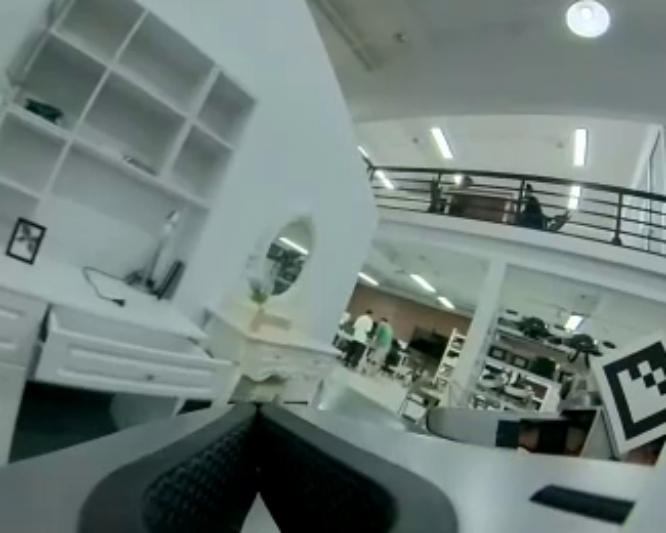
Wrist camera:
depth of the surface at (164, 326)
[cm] 96.1
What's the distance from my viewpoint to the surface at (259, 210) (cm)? 185.9
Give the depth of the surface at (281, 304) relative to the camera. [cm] 221.0
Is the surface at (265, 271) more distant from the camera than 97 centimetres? yes
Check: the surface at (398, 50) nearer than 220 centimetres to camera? no
